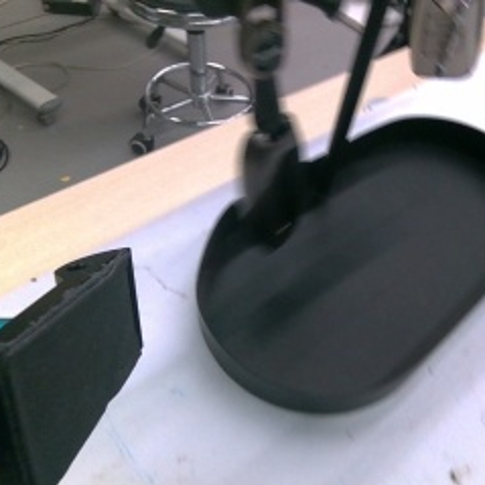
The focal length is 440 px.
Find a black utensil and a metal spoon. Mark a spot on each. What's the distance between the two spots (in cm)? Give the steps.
Black utensil: at (272, 173), depth ≈ 23.9 cm
Metal spoon: at (449, 31), depth ≈ 24.0 cm
Difference in the image plane ≈ 12.4 cm
Depth difference = 24.0 − 23.9 = 0.1 cm
Straight-line distance = √(difference in the image plane² + depth difference²) = √(12.4² + 0.1²) = 12.4 cm
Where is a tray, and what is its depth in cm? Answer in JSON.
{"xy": [441, 264], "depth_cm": 32.0}
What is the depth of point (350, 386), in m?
0.253
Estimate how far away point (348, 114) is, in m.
0.288
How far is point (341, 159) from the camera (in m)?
0.325
